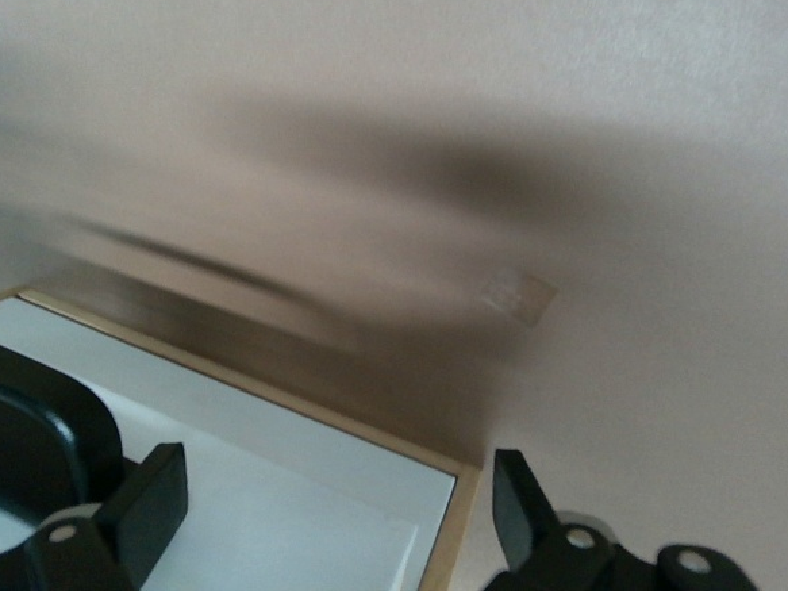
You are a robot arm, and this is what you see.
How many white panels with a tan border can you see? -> There is one white panel with a tan border.
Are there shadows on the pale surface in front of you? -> Yes, there are
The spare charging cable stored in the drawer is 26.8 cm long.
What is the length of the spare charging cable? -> 26.8 cm
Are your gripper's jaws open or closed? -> Open
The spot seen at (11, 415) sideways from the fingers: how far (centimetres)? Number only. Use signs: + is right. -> -11.5
